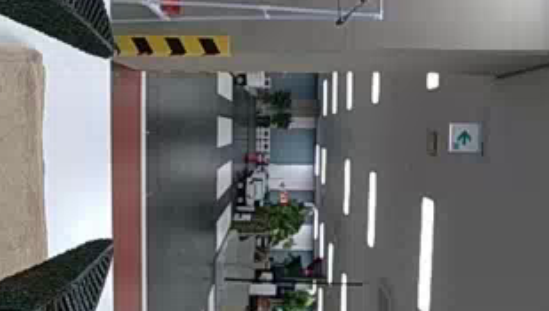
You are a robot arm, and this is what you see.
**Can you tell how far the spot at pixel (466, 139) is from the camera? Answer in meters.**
about 3.03 m

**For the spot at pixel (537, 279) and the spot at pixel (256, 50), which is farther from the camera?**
the spot at pixel (537, 279)

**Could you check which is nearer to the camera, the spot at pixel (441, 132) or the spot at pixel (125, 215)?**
the spot at pixel (125, 215)

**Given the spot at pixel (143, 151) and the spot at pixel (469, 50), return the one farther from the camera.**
the spot at pixel (143, 151)

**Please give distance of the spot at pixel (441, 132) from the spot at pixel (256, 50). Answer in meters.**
about 2.49 m

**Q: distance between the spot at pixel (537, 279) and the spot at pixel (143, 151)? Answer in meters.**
about 2.89 m

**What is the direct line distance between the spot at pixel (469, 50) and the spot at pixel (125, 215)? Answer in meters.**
about 2.46 m

